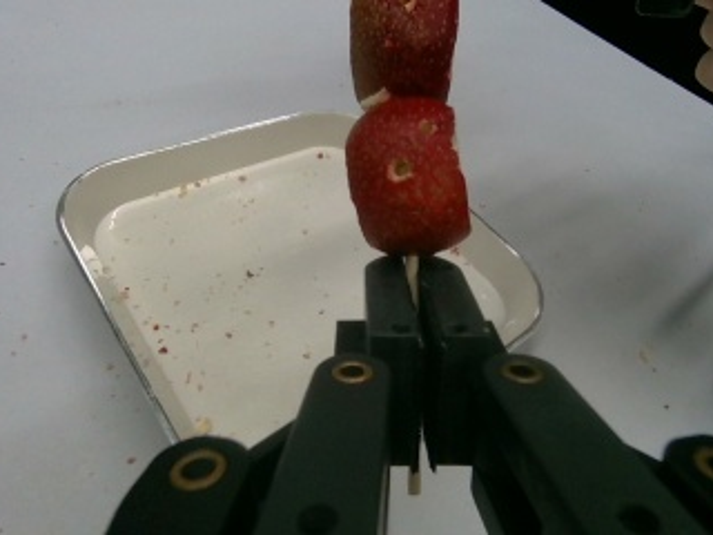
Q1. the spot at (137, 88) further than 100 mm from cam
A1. yes

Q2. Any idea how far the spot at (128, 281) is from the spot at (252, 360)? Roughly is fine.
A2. Just about 57 mm.

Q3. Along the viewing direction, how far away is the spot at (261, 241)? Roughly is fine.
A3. 204 mm.

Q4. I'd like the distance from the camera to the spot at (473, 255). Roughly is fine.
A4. 218 mm.

